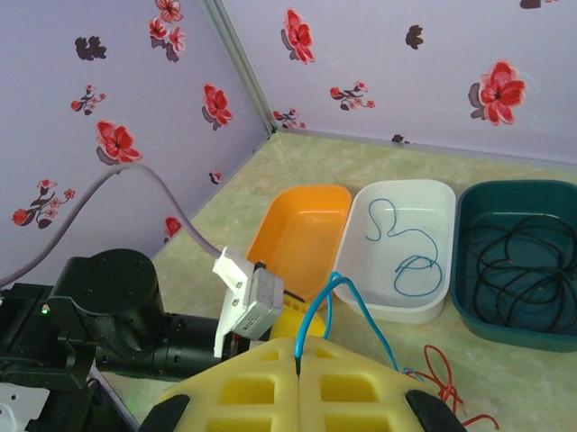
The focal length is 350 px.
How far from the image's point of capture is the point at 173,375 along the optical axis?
0.952ft

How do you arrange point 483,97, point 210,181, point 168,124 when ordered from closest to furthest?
point 483,97 → point 168,124 → point 210,181

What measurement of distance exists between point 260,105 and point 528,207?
712 millimetres

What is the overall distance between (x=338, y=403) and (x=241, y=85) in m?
0.984

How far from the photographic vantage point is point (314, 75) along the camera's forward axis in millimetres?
816

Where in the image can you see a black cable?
(523, 270)

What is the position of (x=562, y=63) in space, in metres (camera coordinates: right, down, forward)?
(0.398, -0.225, 0.510)

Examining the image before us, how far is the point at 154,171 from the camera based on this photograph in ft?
2.745

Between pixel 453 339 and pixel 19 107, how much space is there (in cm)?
80.4

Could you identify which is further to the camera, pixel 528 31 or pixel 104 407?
pixel 104 407

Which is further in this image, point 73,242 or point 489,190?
point 73,242

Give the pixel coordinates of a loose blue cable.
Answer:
(410, 270)

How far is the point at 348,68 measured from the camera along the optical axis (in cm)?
74.7

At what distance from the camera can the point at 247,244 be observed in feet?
2.391

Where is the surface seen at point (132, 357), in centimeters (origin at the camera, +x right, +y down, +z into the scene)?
(-12.7, 11.3, 27.8)

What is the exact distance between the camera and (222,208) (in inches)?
33.17

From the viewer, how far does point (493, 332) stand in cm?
40.5

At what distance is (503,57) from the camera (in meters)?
0.550

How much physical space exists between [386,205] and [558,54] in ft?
1.091
